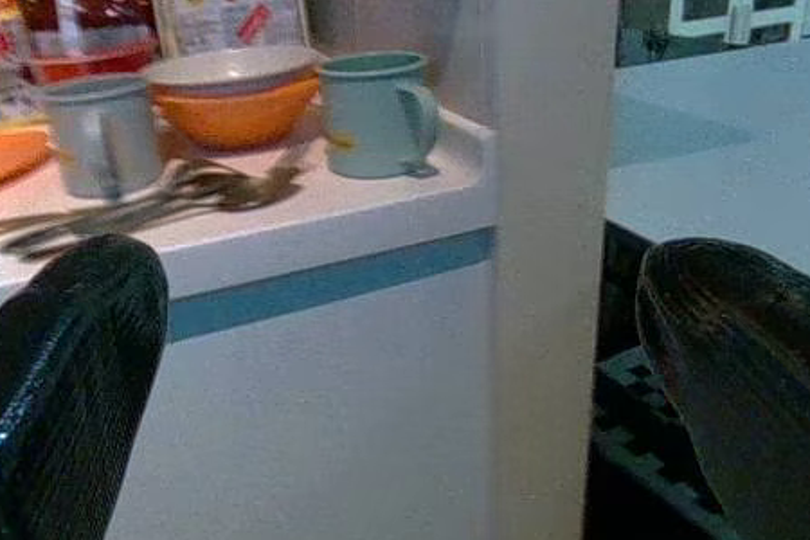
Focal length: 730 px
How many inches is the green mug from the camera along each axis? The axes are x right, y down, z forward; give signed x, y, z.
[1.0, -2.6, 20.7]
